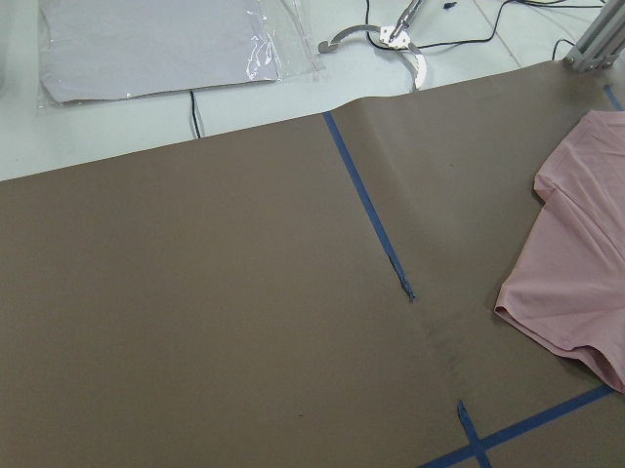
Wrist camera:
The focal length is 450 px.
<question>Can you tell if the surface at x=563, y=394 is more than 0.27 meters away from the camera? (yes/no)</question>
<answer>yes</answer>
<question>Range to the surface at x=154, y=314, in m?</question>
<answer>The depth is 0.436 meters.</answer>
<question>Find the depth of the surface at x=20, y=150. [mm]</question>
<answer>Roughly 609 millimeters from the viewpoint.</answer>
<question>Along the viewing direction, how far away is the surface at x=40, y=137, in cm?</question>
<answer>Looks like 62.0 centimeters.</answer>
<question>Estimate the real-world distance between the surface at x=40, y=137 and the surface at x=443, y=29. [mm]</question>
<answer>About 673 millimeters, straight-line.</answer>
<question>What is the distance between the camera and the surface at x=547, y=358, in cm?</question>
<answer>Somewhere near 45.9 centimeters.</answer>
